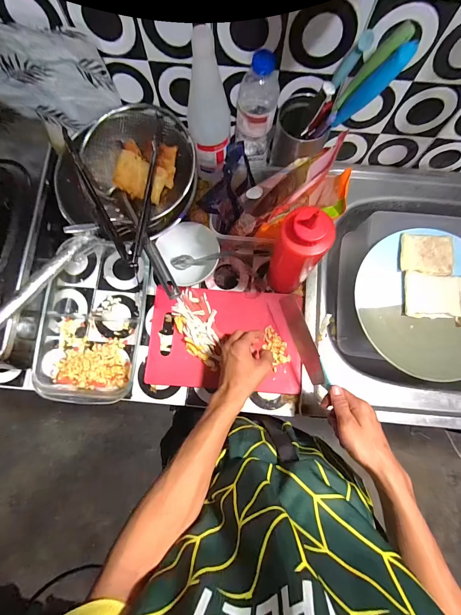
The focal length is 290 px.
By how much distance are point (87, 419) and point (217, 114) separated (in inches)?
50.45

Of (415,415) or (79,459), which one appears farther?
(79,459)

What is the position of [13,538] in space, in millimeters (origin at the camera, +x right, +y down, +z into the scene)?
(-858, 912, 1154)

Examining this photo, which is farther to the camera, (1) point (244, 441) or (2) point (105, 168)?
(2) point (105, 168)

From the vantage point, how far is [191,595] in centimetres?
24.7

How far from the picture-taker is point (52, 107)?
0.54 metres

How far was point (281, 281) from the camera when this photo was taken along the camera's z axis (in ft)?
1.69

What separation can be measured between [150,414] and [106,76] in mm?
1247

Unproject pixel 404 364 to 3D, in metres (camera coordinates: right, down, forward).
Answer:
(0.297, 0.097, 0.500)

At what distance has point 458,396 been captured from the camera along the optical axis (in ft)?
1.72

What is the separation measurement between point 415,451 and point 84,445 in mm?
1426

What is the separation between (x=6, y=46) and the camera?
43.0 cm

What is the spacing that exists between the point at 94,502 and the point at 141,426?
333mm

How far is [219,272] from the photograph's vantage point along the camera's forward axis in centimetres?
58.2

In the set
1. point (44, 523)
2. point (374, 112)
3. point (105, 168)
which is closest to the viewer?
point (374, 112)

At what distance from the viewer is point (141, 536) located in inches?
12.07

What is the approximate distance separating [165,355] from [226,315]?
0.14 metres

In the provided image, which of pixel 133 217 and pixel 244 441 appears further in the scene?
pixel 133 217

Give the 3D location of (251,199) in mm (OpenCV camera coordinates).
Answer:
(34, -172, 466)

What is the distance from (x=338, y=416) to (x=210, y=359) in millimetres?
233

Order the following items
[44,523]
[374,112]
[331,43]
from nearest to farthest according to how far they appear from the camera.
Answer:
1. [331,43]
2. [374,112]
3. [44,523]

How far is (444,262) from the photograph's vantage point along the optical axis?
51.5 cm

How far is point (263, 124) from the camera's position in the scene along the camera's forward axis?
46.5 centimetres
